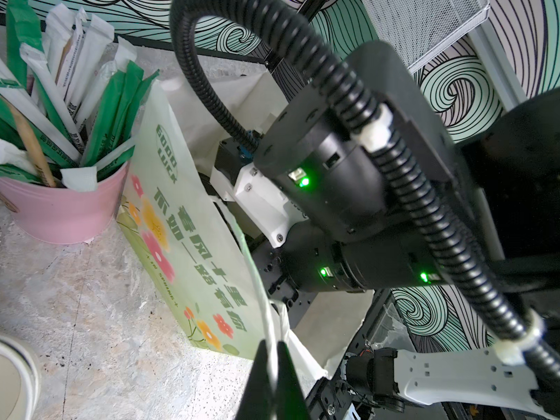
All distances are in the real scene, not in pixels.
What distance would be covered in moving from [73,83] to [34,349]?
0.867 ft

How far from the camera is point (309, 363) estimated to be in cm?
16.9

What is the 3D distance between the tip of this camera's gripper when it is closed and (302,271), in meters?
0.086

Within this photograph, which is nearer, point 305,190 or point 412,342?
point 305,190

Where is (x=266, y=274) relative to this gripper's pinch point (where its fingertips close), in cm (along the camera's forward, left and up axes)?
(8.5, 0.5, 0.7)

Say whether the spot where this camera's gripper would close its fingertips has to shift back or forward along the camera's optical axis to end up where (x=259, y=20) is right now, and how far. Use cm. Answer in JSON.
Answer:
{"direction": "back", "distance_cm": 2.8}

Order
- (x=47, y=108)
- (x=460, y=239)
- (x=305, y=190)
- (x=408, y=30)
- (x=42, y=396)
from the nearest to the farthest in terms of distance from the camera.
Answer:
(x=460, y=239) → (x=305, y=190) → (x=47, y=108) → (x=42, y=396) → (x=408, y=30)

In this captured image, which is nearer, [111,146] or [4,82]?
[4,82]

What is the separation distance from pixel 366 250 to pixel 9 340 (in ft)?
0.778

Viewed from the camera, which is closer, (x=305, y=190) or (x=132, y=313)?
(x=305, y=190)

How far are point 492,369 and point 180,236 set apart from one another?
0.384 meters

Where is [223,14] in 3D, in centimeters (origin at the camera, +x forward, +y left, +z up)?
(6.9, 1.7, 5.3)

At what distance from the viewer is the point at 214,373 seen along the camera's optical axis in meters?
0.346

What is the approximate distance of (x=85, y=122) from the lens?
218 millimetres

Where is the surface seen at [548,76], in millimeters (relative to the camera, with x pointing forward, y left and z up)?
(448, -475, 221)

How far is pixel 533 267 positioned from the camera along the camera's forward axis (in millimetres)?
84

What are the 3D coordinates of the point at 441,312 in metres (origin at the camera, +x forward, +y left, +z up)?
(0.670, -0.448, -0.267)

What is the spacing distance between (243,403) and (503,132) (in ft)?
0.490

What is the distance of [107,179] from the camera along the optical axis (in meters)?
0.204

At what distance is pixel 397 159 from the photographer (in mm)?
73

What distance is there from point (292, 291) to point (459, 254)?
5.11 inches

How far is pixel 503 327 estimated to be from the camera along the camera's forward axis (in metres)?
0.082

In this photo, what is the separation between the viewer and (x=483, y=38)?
1.524 ft

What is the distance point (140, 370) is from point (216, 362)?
0.349 feet

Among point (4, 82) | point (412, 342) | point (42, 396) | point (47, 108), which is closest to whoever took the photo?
point (4, 82)

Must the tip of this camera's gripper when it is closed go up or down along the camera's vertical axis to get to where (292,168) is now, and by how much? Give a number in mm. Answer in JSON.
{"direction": "up", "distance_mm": 68}

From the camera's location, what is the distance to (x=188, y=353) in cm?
33.3
